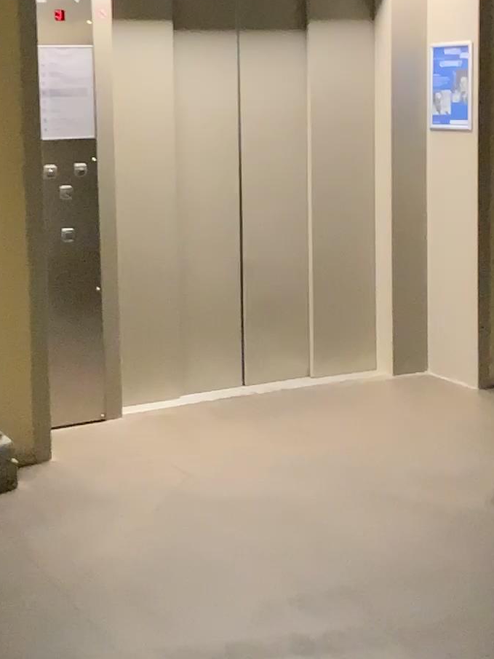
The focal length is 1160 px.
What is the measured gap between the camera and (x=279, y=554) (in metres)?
4.01

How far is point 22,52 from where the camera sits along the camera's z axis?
4665mm

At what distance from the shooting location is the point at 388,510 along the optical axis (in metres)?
4.40

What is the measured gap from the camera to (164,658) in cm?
330

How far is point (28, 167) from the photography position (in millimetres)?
4770

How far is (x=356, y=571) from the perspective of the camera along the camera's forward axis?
12.7ft
